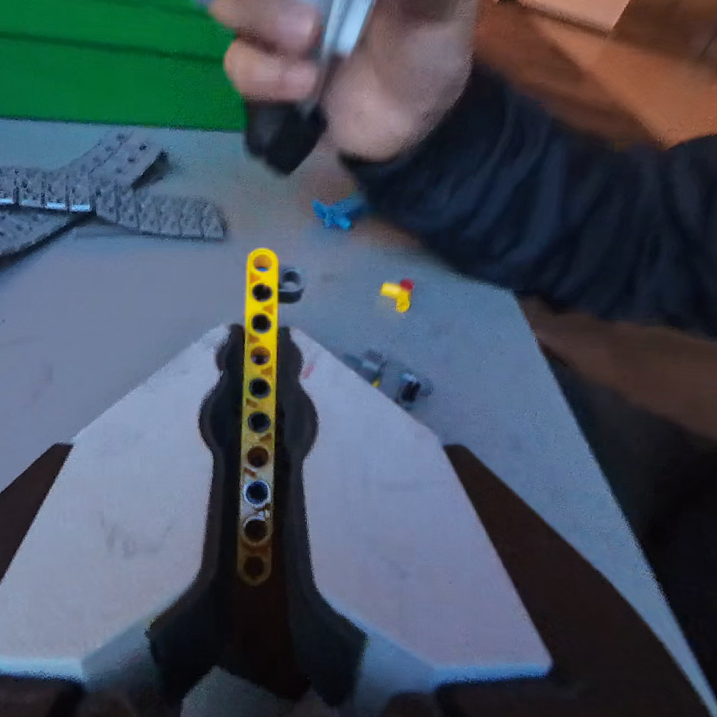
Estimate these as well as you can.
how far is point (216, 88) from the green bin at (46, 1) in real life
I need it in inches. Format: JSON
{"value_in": 4.8}
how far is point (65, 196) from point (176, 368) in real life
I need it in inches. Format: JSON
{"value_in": 9.0}
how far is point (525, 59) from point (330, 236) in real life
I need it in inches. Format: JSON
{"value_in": 176.6}
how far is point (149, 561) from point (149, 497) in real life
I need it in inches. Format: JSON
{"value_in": 0.4}
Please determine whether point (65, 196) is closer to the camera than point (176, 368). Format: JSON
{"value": false}
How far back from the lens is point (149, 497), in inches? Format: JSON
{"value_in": 3.1}
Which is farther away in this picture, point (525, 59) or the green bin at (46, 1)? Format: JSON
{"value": "point (525, 59)"}
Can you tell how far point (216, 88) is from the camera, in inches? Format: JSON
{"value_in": 16.4}
